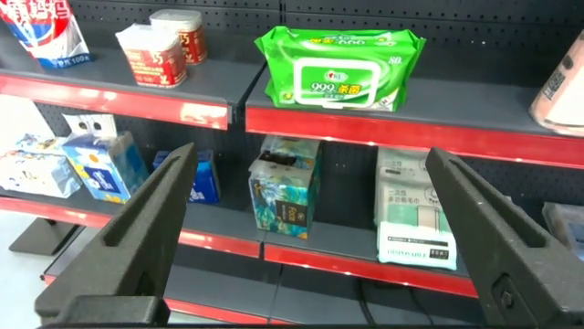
The green wet-wipe pack measures 10.5 cm across.
The segment joining the red strip at (x=499, y=145) and the green wet-wipe pack at (x=338, y=68) has a length of 25.8 cm.
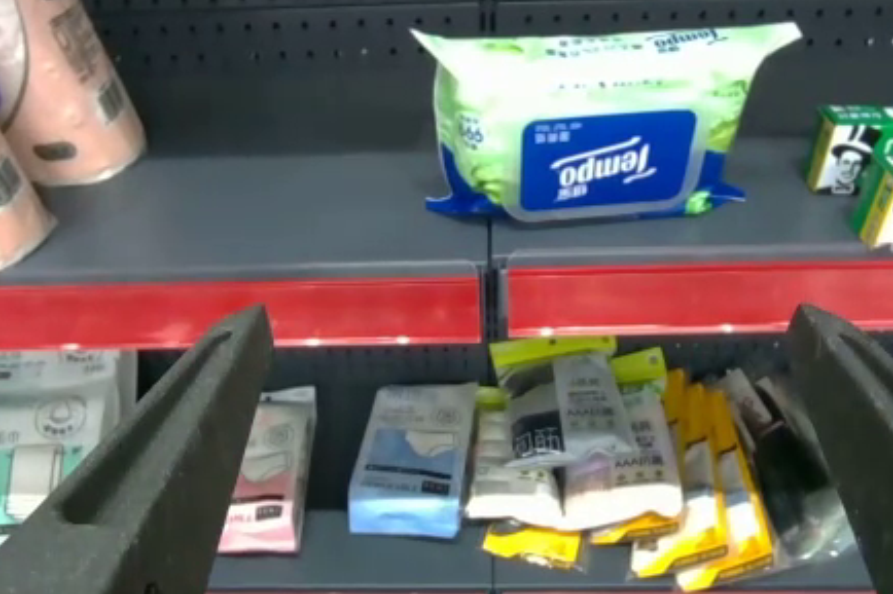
The pack at (x=408, y=473) measures 11.8 cm across.
